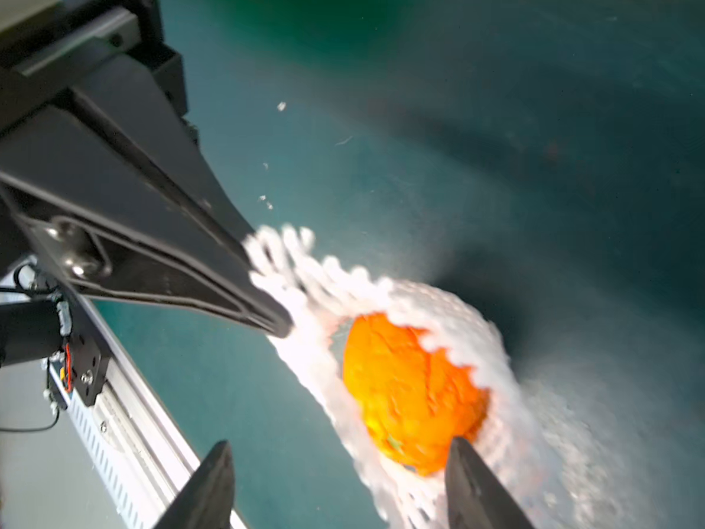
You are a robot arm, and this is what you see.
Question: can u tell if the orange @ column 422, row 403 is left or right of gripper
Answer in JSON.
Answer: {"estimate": "right"}

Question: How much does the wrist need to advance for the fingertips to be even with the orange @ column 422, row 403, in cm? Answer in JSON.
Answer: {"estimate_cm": 3.3}

